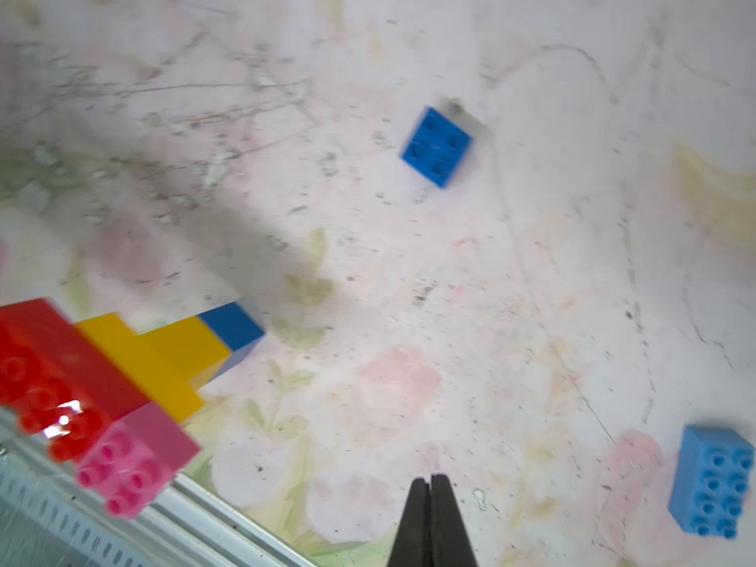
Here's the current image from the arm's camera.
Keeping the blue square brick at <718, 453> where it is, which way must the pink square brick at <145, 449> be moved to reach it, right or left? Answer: right
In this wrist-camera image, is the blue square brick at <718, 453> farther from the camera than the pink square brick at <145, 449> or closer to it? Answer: farther
